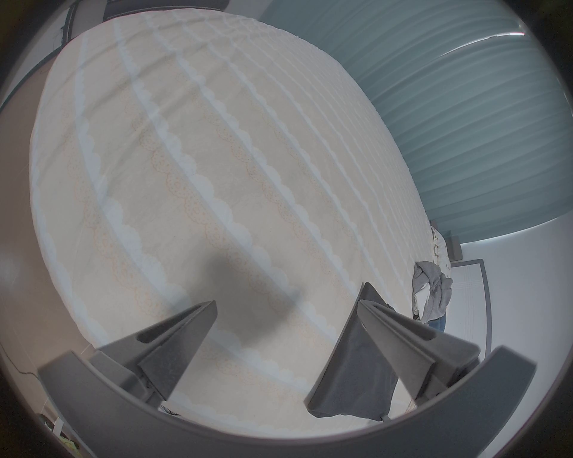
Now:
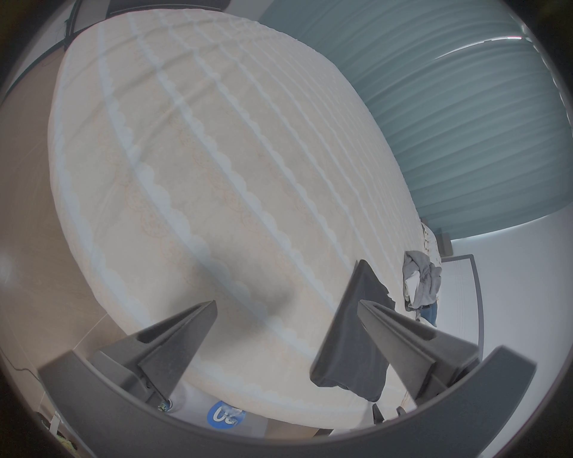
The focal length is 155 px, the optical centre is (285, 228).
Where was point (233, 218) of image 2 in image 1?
[217, 259]
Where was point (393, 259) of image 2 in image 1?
[403, 274]
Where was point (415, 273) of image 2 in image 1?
[425, 286]
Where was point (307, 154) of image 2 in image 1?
[310, 165]
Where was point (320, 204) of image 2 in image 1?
[324, 227]
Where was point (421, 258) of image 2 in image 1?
[432, 269]
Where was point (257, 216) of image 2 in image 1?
[246, 253]
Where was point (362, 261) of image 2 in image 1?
[366, 284]
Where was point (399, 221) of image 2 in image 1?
[410, 230]
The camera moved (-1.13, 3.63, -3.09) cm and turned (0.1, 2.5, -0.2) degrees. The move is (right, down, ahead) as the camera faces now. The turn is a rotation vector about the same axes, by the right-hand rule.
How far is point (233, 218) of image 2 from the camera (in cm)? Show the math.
Same point in image 1: (217, 259)
Lens distortion: small
Without the rotation = (217, 259) rotated by (-0.1, -2.5, 0.2) degrees = (209, 260)
Shift in y = 260 - 218 = 42 px
Pixels from centre = 260 - 228 = 32 px
Depth = (focal length · move down - pixels from centre · move ahead) / shift = (155 · 3.63 - 32 · (-3.09)) / 42 = (562.65 - (-98.88)) / 42 = 661.53 / 42 = 15.8 cm
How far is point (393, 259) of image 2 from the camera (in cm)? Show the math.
Same point in image 1: (403, 274)
Lens distortion: too large to triangulate
Depth ≈ 42.0 cm
